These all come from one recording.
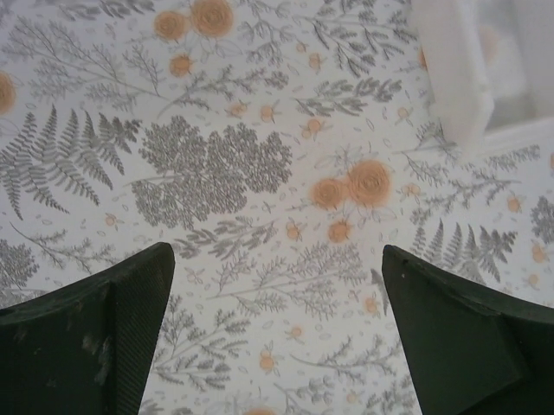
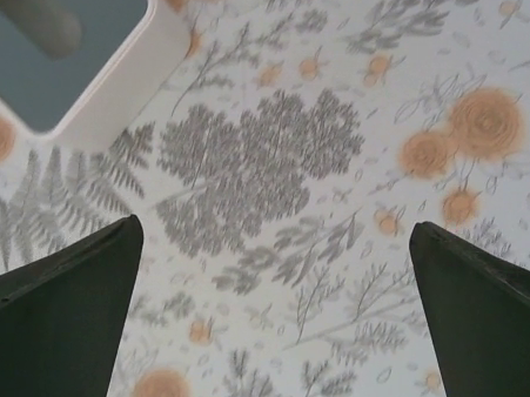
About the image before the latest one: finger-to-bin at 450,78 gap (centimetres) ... 25
